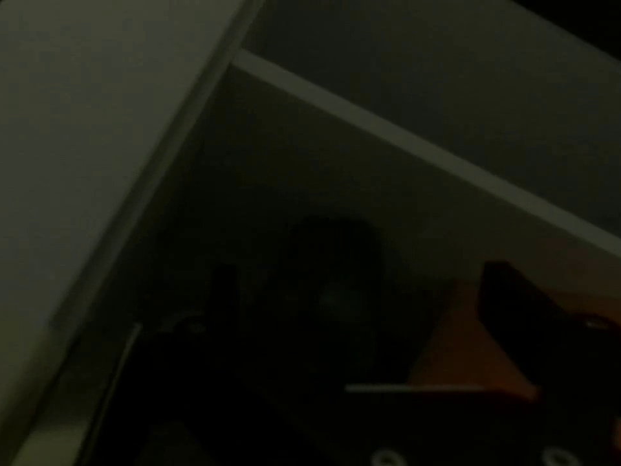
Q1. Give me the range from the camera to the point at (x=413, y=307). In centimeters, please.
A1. 22.3 cm, roughly.

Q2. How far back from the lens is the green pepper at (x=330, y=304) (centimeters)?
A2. It's about 16.9 cm away.

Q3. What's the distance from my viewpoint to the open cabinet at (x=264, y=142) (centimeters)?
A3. Its depth is about 17.5 cm.

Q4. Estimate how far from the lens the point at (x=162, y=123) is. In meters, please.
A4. It's about 0.122 m away.

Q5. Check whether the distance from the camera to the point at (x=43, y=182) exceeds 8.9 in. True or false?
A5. false

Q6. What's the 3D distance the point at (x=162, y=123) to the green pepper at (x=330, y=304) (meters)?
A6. Straight line: 0.085 m.

